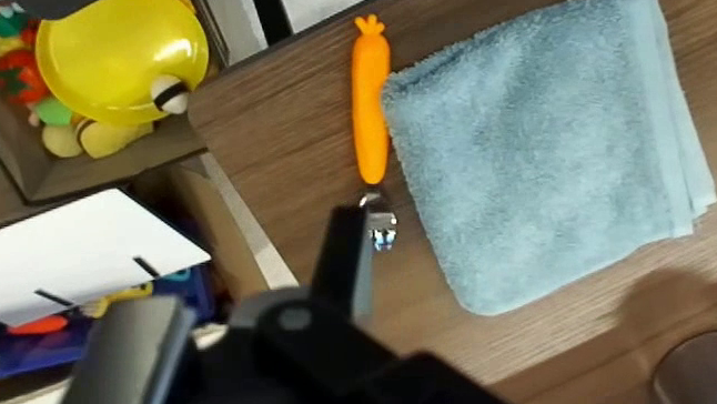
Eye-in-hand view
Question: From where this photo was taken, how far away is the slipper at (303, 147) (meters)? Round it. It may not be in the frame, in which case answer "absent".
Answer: absent

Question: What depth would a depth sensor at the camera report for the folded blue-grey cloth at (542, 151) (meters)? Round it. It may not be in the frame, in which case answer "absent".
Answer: 0.44

